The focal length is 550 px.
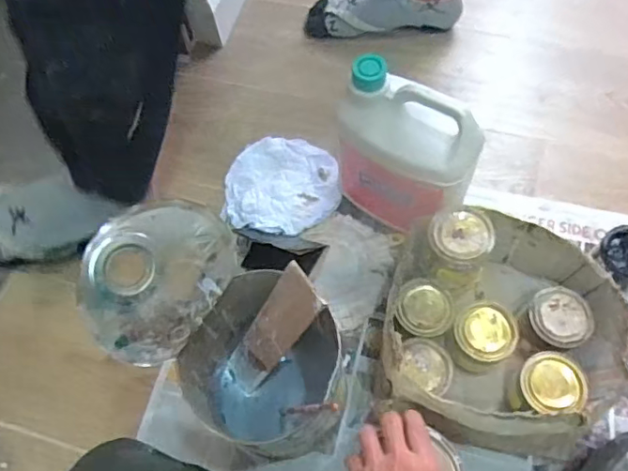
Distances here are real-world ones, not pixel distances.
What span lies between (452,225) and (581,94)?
1.498ft

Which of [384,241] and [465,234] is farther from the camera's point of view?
[384,241]

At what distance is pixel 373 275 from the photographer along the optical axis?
76.9 cm

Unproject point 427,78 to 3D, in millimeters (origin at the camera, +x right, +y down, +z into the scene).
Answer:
(202, -280, 985)

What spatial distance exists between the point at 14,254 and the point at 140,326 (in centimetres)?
34.4

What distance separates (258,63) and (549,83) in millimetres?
506

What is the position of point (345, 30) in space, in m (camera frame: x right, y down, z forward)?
(0.054, -0.349, 0.944)

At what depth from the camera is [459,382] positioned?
0.726 m

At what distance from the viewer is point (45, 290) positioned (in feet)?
2.608

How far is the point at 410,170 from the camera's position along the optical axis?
66.4cm

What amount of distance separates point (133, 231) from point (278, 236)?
0.315 metres

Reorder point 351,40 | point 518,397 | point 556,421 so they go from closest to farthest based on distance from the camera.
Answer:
point 556,421, point 518,397, point 351,40

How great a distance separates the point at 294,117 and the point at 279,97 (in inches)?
2.55

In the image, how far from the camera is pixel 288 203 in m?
0.826

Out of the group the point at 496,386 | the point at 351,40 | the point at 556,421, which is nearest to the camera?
the point at 556,421

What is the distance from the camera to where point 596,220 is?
0.781 metres

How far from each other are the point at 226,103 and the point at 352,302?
1.395 feet

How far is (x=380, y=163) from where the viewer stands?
68.3 centimetres

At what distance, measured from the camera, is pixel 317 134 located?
2.927 ft

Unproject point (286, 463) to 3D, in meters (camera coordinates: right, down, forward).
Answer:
(-0.034, 0.280, 0.683)

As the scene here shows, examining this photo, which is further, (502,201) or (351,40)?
(351,40)

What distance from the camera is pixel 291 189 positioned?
2.770 feet

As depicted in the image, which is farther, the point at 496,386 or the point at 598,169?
the point at 598,169
